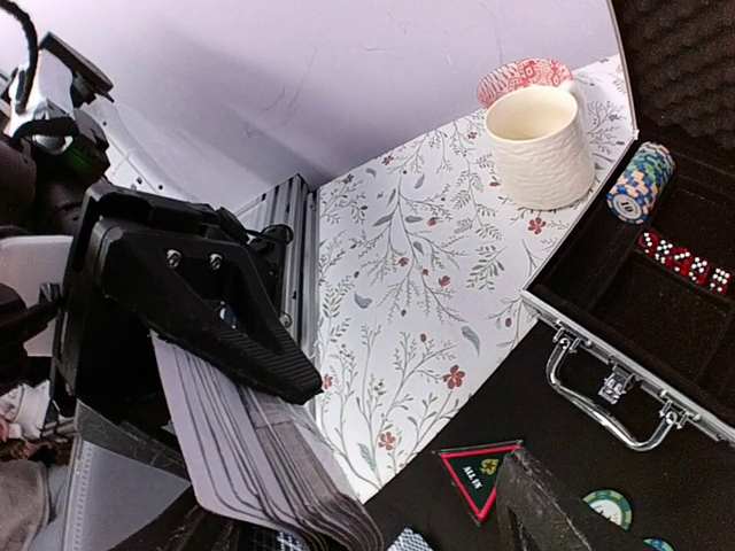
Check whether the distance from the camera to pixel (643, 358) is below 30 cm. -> Yes
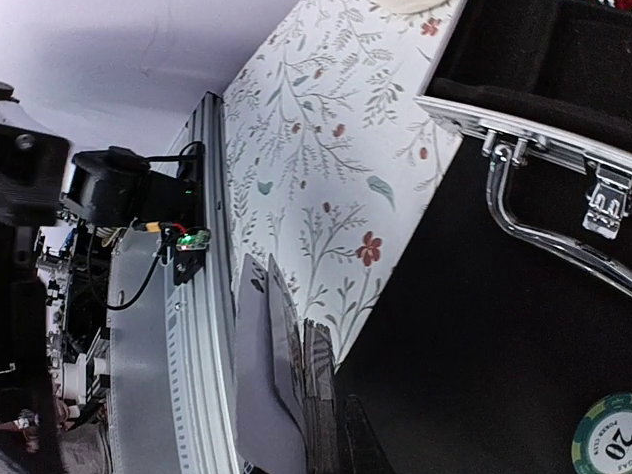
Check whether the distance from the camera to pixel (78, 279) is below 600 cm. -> Yes
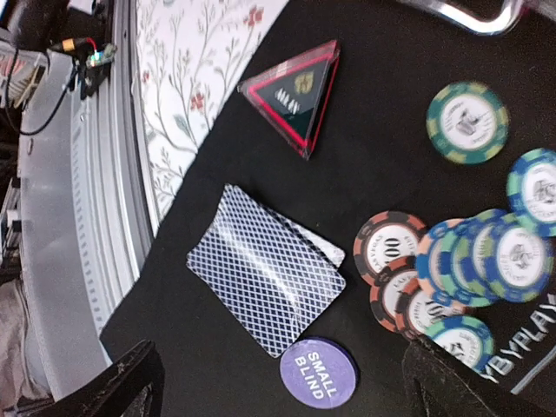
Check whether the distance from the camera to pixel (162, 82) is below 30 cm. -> Yes
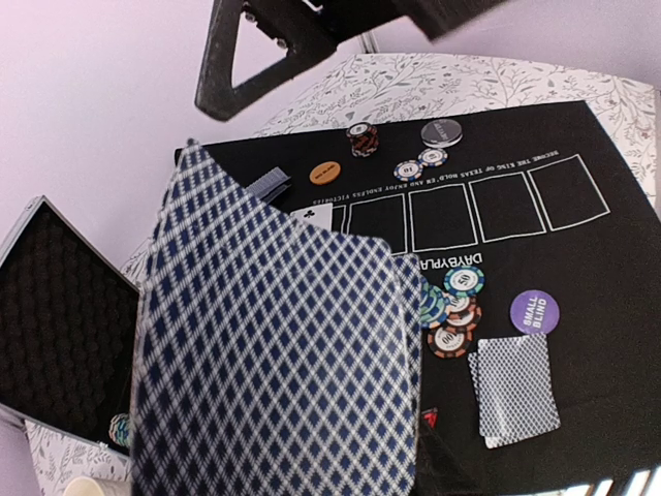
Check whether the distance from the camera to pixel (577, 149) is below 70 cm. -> Yes
